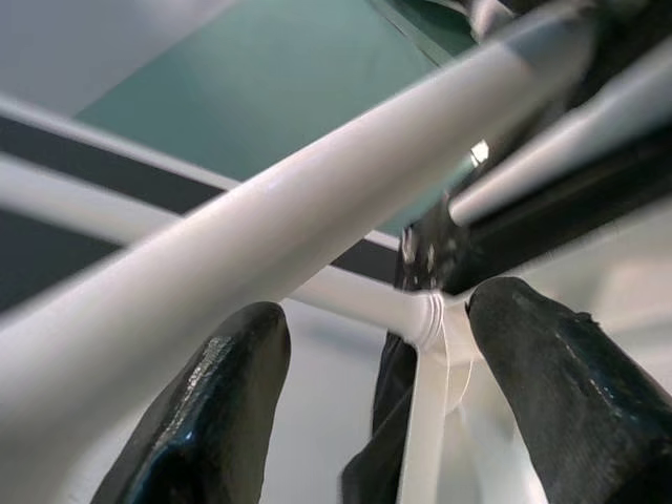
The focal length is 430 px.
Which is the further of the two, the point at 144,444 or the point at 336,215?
the point at 336,215

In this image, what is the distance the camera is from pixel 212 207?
11.3 centimetres

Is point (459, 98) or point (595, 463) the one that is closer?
point (595, 463)

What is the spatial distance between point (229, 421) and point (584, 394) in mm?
53

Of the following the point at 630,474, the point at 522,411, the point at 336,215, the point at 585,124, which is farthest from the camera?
the point at 585,124

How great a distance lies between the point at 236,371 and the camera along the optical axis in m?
0.070

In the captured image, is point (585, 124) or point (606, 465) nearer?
point (606, 465)

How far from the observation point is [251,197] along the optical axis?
4.38 inches

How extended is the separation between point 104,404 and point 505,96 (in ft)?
0.472

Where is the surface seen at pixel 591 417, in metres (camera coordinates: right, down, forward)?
(0.037, 0.024, 0.061)

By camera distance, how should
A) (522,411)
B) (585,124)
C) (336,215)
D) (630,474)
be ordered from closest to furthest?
(630,474) → (522,411) → (336,215) → (585,124)

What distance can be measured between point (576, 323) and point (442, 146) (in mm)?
76

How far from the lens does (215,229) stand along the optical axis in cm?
10.6

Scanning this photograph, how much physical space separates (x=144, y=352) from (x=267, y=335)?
0.114 feet

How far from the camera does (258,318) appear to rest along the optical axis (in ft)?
0.285

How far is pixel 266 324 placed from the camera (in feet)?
0.284

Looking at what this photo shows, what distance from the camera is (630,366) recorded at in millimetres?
63

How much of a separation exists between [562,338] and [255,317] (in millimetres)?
56

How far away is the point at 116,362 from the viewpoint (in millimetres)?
96

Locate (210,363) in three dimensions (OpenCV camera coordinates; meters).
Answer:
(-0.021, 0.019, 0.070)

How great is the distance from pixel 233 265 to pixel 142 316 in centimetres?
2.4

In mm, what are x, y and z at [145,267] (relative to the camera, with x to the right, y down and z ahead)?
(-47, 4, 103)

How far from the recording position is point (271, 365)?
8.7cm
